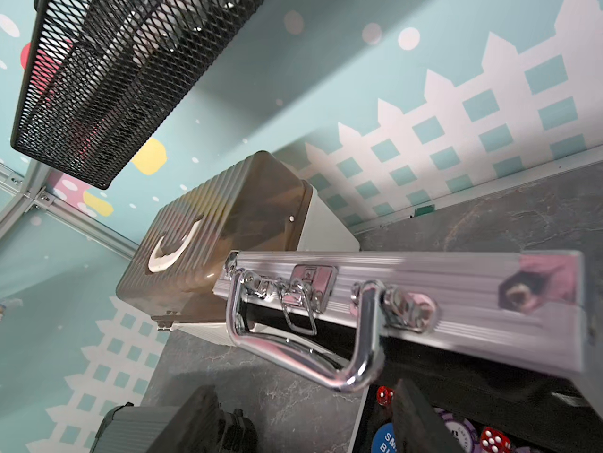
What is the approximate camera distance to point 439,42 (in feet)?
1.06

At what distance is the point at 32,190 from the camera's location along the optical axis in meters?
0.71

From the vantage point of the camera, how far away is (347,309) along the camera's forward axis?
133 millimetres

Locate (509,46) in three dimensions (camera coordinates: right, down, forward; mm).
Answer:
(203, -164, 311)

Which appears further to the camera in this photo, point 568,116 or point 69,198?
point 69,198

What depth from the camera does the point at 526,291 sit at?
0.09m

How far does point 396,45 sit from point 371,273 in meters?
0.29

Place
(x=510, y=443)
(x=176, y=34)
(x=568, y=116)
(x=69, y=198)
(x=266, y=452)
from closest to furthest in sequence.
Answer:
(x=176, y=34) → (x=510, y=443) → (x=568, y=116) → (x=266, y=452) → (x=69, y=198)

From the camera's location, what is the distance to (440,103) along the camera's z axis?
0.37 meters

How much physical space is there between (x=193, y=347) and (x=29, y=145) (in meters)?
0.52

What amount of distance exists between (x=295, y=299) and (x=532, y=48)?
336mm

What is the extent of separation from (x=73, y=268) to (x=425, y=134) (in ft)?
2.68

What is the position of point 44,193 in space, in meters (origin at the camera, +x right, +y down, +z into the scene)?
(-0.600, -0.072, 0.738)

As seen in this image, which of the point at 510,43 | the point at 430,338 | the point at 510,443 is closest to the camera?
the point at 430,338

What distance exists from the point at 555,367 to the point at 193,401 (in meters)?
0.09

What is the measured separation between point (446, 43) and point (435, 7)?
0.04 meters

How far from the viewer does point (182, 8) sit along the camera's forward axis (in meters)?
0.17

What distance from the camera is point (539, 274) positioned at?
9.2 cm

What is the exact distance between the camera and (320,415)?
39.7 centimetres

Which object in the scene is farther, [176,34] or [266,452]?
[266,452]

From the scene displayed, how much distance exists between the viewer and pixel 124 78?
219 mm

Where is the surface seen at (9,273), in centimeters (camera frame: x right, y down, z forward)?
(-62.7, 9.5, 67.7)

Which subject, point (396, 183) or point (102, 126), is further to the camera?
point (396, 183)
